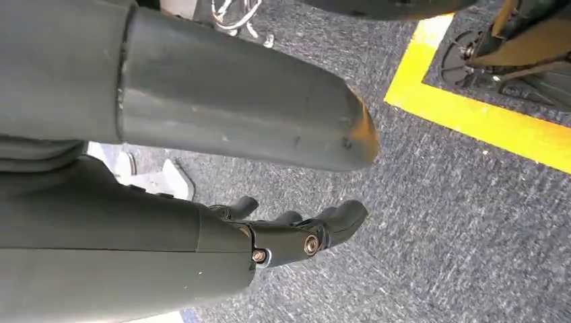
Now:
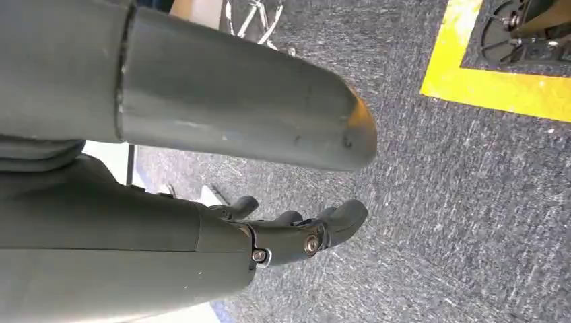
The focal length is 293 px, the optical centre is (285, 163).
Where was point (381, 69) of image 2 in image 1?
[352, 71]
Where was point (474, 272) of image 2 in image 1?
[406, 267]
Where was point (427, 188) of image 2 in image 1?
[379, 188]
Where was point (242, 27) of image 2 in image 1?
[224, 4]
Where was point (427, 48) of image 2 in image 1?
[396, 59]
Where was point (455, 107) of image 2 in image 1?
[412, 119]
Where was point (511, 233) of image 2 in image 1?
[441, 236]
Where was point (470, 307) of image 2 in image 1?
[399, 297]
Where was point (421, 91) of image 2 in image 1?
[385, 98]
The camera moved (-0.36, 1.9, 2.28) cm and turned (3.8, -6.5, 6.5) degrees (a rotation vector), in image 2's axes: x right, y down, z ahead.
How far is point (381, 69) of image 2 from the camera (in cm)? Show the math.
In image 1: (352, 71)
Lens distortion: small
With the camera's turn undone = (352, 71) rotated by (-3.8, 6.5, -6.5) degrees = (376, 81)
Disparity in y = 81 - 69 = 12 px
Pixels from centre = 81 - 163 = -82 px
Depth = (focal length * move down - pixels from centre * move ahead) / disparity = (293 * 1.9 - (-82) * 2.28) / 12 = (556.7 - (-186.96)) / 12 = 743.66 / 12 = 62.0 cm
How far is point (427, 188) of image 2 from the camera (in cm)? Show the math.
In image 1: (379, 188)
Lens distortion: small
With the camera's turn undone = (379, 188) rotated by (-3.8, 6.5, -6.5) degrees = (421, 196)
Disparity in y = 196 - 188 = 8 px, too small to triangulate
Depth: about 55.0 cm
